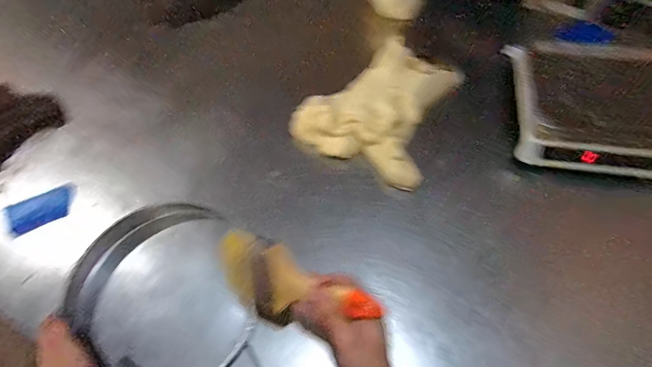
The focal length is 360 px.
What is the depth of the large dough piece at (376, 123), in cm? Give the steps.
Opposite edges: (288, 123), (422, 180)
Actual size ≈ 31.2 cm
Apparent size = √((422 − 288)² + (180 − 123)²) = 146 px
Distance from the camera = focal length × actual size ÷ apparent size = 360 × 31.2 ÷ 146 = 76.9 cm
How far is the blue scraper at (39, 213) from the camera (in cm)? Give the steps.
Opposite edges: (4, 218), (75, 191)
Actual size ≈ 15.0 cm
Apparent size = √((75 − 4)² + (218 − 191)²) = 76 px
Distance from the camera = focal length × actual size ÷ apparent size = 360 × 15.0 ÷ 76 = 71.1 cm
